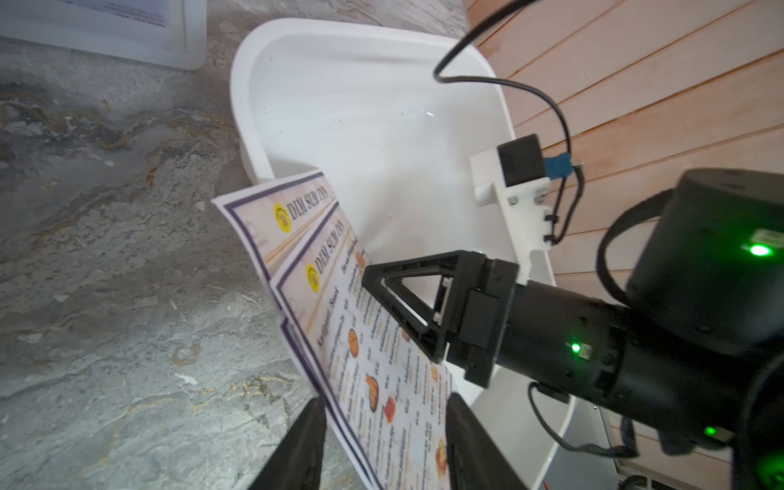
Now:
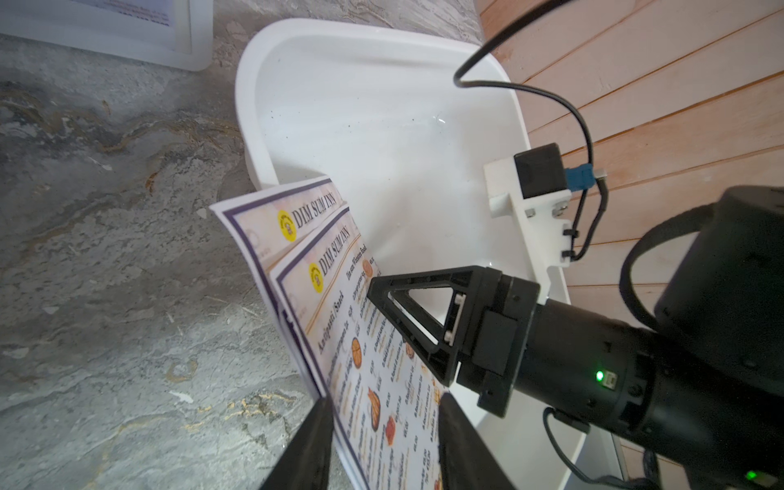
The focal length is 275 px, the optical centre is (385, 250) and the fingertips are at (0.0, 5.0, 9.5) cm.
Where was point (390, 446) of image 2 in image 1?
[390, 423]
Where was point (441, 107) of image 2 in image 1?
[430, 101]
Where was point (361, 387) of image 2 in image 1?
[359, 374]
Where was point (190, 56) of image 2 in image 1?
[185, 55]
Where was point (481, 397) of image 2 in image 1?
[467, 371]
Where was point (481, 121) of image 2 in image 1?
[468, 114]
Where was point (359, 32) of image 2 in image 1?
[347, 30]
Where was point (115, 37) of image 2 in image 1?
[113, 38]
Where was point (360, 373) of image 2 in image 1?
[357, 361]
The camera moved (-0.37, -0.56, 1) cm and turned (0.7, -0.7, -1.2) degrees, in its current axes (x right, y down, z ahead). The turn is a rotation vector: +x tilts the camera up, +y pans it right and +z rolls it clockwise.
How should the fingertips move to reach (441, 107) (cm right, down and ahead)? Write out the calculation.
Same point in image 1: (430, 101)
Lens distortion: small
Corrected for the turn = (430, 101) rotated by (-0.7, 0.7, 1.2) degrees = (436, 106)
Shift in x = 436 - 441 = -5 px, too small to triangulate
Depth: about 26.8 cm
Right of the camera: about 5.5 cm
Down from the camera: about -13.1 cm
Offset = (right, down, depth) - fingertips = (5.5, -13.1, 26.8) - (0.0, 5.0, 9.5) = (5.5, -18.1, 17.3) cm
Between the fingers? no
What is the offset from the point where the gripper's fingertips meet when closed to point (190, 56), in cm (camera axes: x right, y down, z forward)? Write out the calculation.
Same point in image 1: (185, 55)
Lens distortion: small
Corrected for the turn = (185, 55) rotated by (-0.7, 0.7, 1.2) degrees = (196, 58)
Shift in x = 196 - 190 = 6 px, too small to triangulate
Depth: about 15.9 cm
Right of the camera: about -11.3 cm
Down from the camera: about -10.6 cm
Offset = (right, down, depth) - fingertips = (-11.3, -10.6, 15.9) - (0.0, 5.0, 9.5) = (-11.3, -15.6, 6.4) cm
Between the fingers? no
